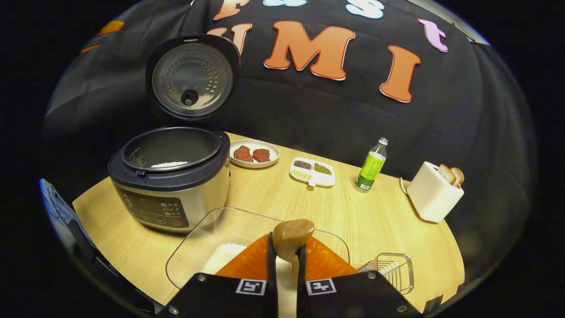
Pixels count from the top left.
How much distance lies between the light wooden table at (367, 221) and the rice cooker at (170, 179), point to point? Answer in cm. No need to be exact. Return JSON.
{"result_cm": 45}

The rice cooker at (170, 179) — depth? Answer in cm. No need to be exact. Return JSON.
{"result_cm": 19}

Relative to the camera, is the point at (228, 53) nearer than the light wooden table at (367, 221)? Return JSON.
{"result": true}

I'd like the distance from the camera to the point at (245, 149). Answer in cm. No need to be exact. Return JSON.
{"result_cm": 66}

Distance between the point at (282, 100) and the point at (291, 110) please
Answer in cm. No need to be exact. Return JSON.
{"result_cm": 7}

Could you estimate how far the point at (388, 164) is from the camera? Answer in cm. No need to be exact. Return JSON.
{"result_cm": 69}

